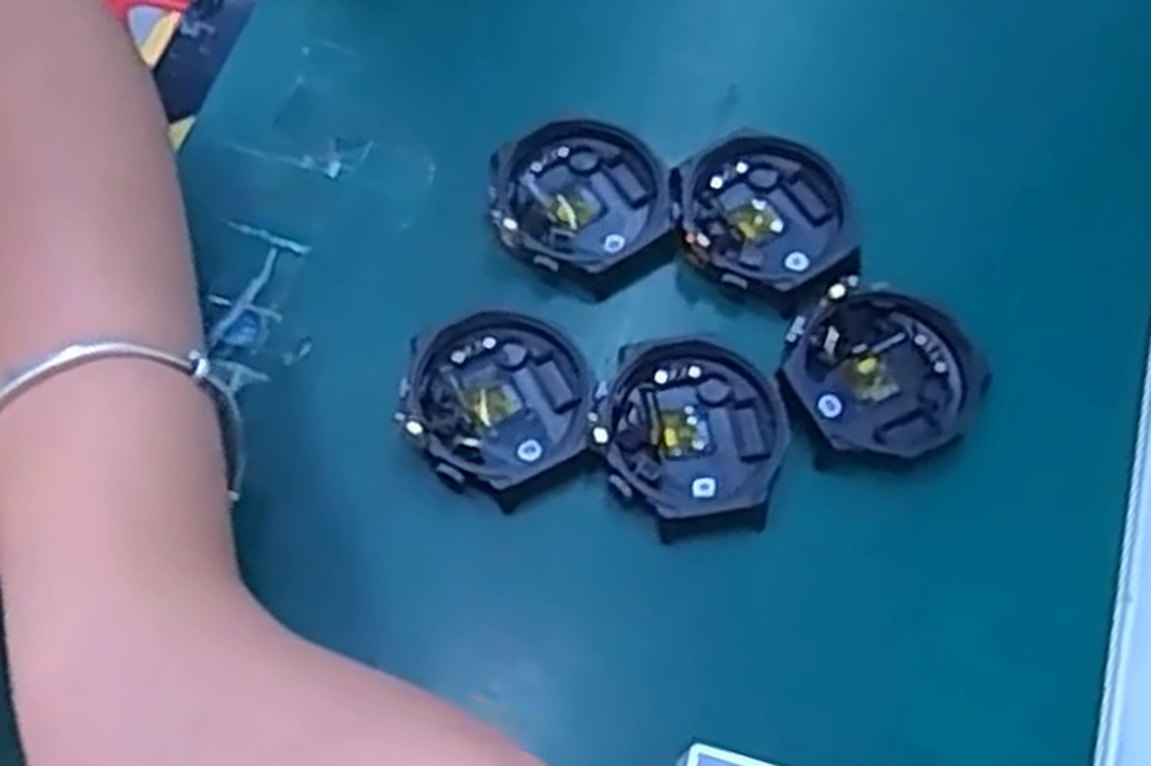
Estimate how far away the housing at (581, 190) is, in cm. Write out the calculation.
Endpoints: (488, 199), (673, 199)
Real size: about 5.3 cm
Size in pixels = 673 - 488 = 185 px
Focal length: about 1190 px
Distance = focal length * real size / size in pixels = 1190 * 5.3 / 185 = 34.1 cm
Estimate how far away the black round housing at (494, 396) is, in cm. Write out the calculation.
Endpoints: (398, 407), (594, 407)
Real size: about 5.2 cm
Size in pixels = 594 - 398 = 196 px
Distance = focal length * real size / size in pixels = 1190 * 5.2 / 196 = 31.6 cm
